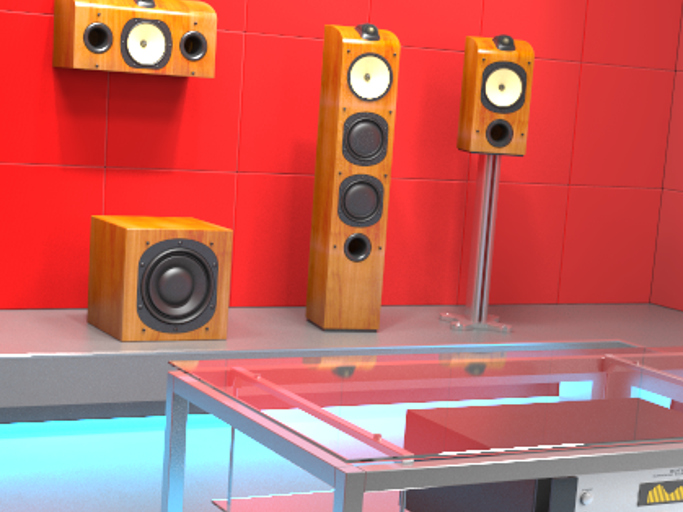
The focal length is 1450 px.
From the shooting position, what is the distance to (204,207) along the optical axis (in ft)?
17.3

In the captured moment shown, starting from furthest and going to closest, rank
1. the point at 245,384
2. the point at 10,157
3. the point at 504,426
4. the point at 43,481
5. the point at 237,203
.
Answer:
the point at 237,203 > the point at 10,157 > the point at 43,481 > the point at 245,384 > the point at 504,426

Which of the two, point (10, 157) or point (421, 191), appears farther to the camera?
point (421, 191)

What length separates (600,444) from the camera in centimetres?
176

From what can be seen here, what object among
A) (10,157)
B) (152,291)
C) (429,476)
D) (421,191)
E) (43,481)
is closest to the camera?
(429,476)

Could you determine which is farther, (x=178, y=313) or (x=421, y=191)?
(x=421, y=191)

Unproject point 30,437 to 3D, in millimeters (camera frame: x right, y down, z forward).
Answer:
(-923, 540, 4274)

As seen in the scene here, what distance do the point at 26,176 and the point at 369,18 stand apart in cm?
143

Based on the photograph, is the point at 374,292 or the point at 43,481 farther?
the point at 374,292

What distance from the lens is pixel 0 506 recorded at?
3.59m

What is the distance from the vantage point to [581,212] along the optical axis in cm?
607

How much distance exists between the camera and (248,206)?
17.6 ft

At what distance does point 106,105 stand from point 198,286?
32.1 inches

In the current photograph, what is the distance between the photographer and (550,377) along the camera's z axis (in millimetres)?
2152

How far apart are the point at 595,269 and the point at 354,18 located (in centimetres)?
156

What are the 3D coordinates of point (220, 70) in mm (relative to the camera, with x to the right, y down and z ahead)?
(-430, -658, 5238)

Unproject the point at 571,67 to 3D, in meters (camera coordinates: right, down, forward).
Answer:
(0.94, -0.76, 5.94)

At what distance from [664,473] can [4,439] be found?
2767 millimetres

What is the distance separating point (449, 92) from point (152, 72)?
1.33 m

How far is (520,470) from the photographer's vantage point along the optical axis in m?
1.70

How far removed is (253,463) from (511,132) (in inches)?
66.4

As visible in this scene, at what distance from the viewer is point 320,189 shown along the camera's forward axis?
5080 mm

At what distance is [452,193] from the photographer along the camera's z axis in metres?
5.76
